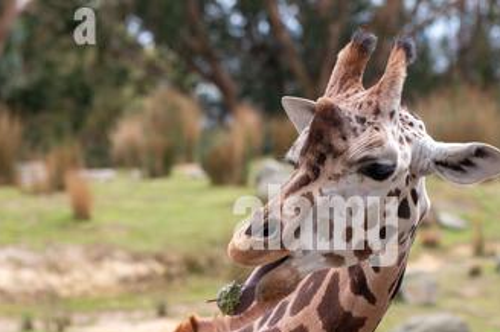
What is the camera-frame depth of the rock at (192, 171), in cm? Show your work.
Edge pixels: (172, 170), (206, 174)
True size across the line of sight: about 35.9 cm
Size in the image = sqrt((206 - 172)^2 + (174 - 170)^2) = 34 px
Focal length: about 1260 px
Distance = focal length * true size / size in the image = 1260 * 35.9 / 34 = 1330.4 cm
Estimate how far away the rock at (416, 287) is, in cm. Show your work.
Edge pixels: (399, 288), (438, 288)
True size across the line of sight: about 27.6 cm
Size in the image = 438 - 399 = 39 px
Distance = focal length * true size / size in the image = 1260 * 27.6 / 39 = 891.7 cm
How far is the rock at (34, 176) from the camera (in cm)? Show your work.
Edge pixels: (16, 176), (48, 176)
True size across the line of sight: about 29.8 cm
Size in the image = 48 - 16 = 32 px
Distance = focal length * true size / size in the image = 1260 * 29.8 / 32 = 1173.4 cm
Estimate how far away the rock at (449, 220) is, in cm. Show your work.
Edge pixels: (435, 217), (467, 225)
True size across the line of sight: about 30.0 cm
Size in the image = sqrt((467 - 435)^2 + (225 - 217)^2) = 33 px
Distance = focal length * true size / size in the image = 1260 * 30.0 / 33 = 1145.5 cm
